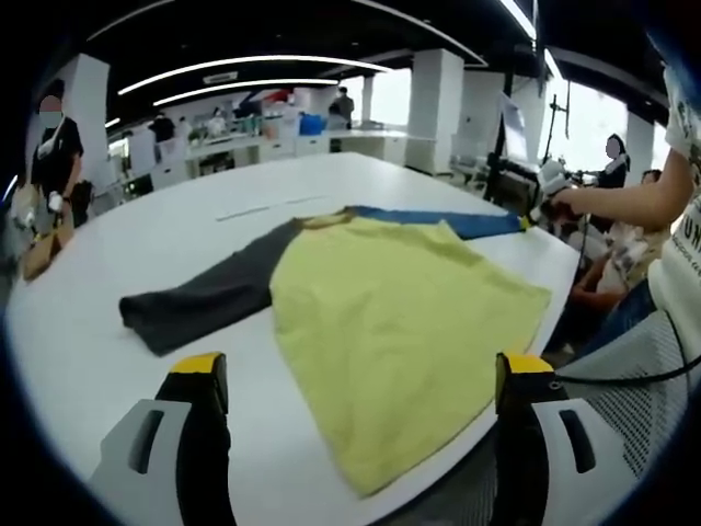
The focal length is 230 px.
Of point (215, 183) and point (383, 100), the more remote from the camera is point (383, 100).
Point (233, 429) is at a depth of 5.6 in.
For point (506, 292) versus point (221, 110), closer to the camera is point (506, 292).
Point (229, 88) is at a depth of 157.4 in.
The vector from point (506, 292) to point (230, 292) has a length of 15.6 in.
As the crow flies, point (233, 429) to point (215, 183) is 33.3 in.
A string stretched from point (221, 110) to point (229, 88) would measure 25.4 in.
